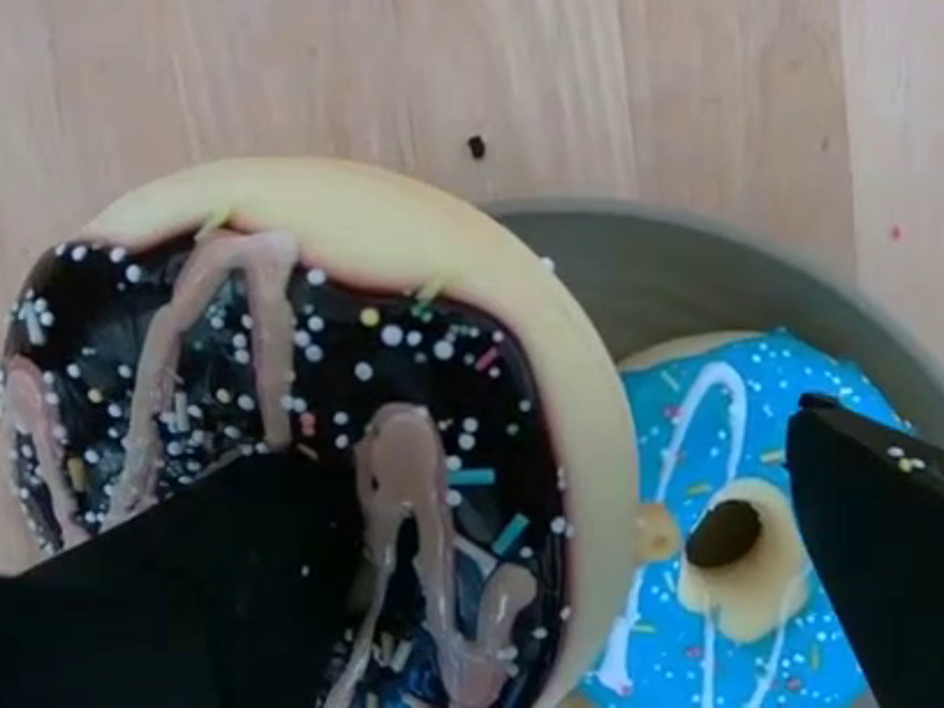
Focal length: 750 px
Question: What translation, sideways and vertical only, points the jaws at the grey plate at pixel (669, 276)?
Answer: 2.2 cm right, 0.7 cm up

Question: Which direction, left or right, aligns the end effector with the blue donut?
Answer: Right

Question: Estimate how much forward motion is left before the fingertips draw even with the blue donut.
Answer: 1.9 cm

